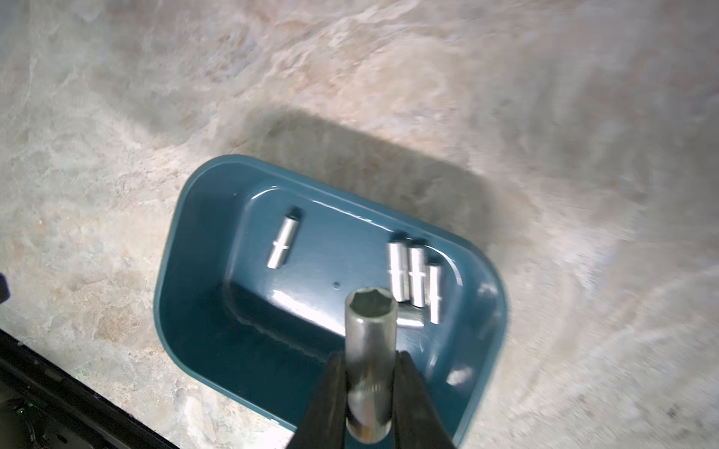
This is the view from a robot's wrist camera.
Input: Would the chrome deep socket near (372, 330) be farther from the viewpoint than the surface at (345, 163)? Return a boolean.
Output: false
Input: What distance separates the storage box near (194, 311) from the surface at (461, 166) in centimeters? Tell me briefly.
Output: roughly 26.1 cm
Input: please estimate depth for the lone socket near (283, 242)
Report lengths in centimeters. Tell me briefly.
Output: Depth: 23.5 cm.
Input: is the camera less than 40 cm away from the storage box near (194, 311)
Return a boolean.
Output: true
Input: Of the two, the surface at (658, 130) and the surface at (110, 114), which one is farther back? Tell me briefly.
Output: Probably the surface at (110, 114).
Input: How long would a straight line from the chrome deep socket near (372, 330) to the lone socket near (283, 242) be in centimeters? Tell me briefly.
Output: Looks like 18.3 cm.
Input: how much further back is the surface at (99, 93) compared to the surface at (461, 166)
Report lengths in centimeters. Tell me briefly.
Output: About 3.5 cm further away.
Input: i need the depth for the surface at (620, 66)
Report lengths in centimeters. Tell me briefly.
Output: 19.6 cm, roughly.
